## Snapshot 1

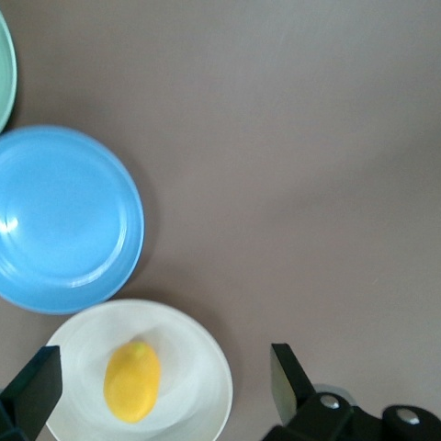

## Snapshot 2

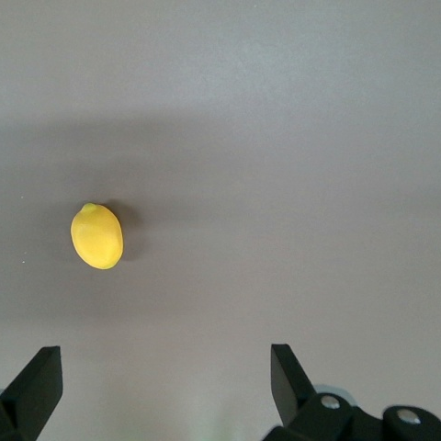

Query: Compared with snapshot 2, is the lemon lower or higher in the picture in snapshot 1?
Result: Lower.
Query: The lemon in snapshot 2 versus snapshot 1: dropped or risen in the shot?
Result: Risen.
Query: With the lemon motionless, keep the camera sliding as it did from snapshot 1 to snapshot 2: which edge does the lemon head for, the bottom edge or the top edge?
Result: The top edge.
